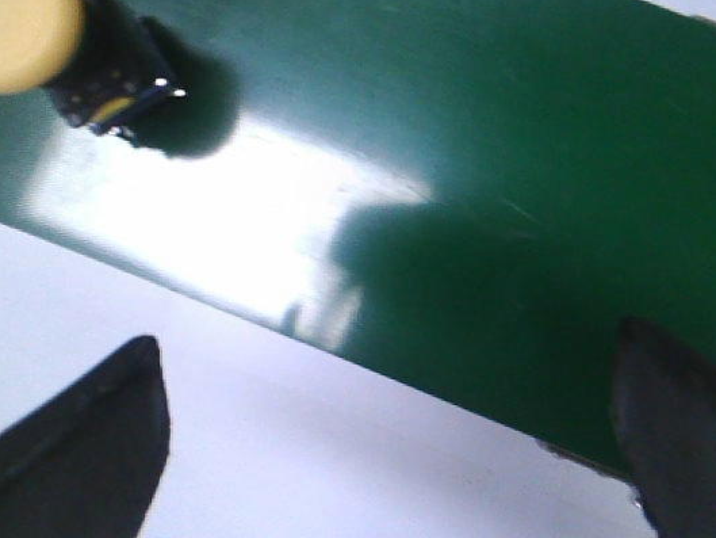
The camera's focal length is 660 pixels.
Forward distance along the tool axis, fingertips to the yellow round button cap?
0.061 meters

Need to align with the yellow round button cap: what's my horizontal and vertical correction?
Left by 0.087 meters / up by 0.058 meters

